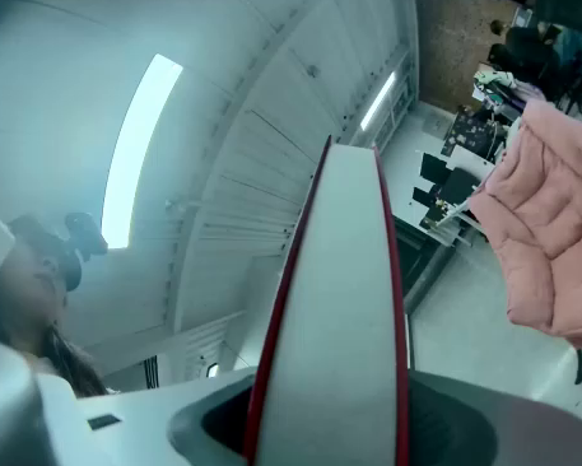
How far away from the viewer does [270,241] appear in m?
3.197

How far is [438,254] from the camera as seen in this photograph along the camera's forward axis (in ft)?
10.689

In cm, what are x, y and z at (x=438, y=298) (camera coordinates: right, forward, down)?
(246.0, 248.3, 102.7)

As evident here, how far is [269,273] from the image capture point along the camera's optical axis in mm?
2832

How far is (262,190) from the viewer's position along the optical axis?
2503mm

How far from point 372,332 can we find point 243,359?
3828mm

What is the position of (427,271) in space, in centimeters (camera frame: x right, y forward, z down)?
(286.1, 335.1, 73.4)

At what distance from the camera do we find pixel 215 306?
2.790m

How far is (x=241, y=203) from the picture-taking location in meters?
2.327

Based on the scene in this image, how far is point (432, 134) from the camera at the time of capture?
11.522ft

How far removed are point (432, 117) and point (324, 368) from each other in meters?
5.453

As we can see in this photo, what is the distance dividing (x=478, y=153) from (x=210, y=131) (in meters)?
2.101

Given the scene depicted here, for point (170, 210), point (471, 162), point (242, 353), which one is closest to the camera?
point (471, 162)

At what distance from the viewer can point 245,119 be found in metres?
1.809

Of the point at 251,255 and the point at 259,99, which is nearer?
the point at 259,99

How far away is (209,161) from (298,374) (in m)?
1.929

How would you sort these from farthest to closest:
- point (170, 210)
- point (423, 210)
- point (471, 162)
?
point (423, 210)
point (170, 210)
point (471, 162)

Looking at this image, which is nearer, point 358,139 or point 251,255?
point 251,255

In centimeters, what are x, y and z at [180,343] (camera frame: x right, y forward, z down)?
(-151.0, 214.8, 134.0)

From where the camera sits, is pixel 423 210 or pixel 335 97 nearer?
pixel 335 97

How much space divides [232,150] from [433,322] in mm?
3392

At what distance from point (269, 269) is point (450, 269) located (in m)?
3.228

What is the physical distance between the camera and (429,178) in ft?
5.494
